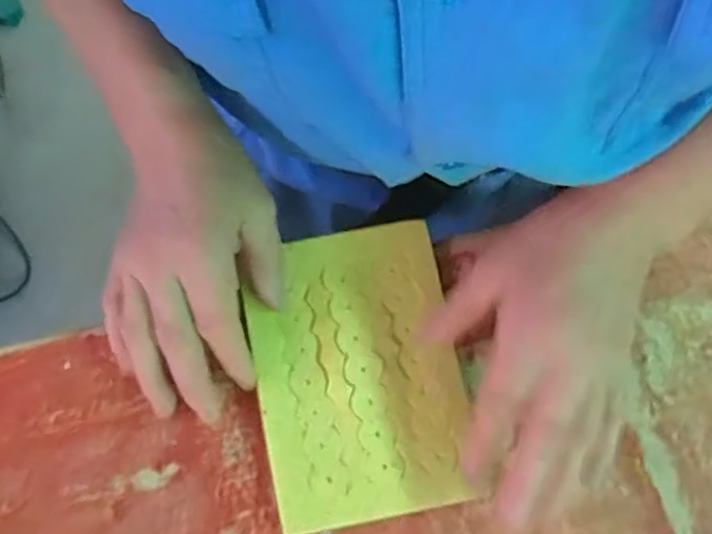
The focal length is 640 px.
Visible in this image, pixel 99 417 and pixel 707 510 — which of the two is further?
pixel 707 510

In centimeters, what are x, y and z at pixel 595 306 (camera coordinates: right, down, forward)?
(11.7, 2.0, 33.4)

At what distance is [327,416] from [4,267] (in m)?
1.099

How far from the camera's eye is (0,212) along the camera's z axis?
1224mm

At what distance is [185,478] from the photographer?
1.117ft

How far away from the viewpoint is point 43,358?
1.126 ft

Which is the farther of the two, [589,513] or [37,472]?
[589,513]

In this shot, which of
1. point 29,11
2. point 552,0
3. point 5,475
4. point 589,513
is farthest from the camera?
point 29,11

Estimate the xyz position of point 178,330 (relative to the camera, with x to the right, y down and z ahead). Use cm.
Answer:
(-9.3, 3.3, 32.2)

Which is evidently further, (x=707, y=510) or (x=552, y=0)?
(x=707, y=510)

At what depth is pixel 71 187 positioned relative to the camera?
1.446 metres

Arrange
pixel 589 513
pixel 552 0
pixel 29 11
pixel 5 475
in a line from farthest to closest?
1. pixel 29 11
2. pixel 589 513
3. pixel 5 475
4. pixel 552 0

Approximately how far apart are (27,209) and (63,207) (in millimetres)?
112

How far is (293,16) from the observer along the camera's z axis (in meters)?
0.242

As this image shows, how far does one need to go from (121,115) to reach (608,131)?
24.4 centimetres

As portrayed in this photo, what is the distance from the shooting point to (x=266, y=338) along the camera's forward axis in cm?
36.1

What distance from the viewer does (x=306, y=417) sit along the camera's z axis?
0.352 meters

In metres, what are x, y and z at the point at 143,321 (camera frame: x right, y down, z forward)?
(-0.114, 0.029, 0.329)

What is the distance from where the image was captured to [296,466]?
13.53 inches

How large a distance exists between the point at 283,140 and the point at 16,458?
0.232 metres

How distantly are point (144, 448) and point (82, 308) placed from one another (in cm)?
118.0

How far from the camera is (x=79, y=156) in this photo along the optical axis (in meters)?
1.479

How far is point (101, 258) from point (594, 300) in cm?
135.1
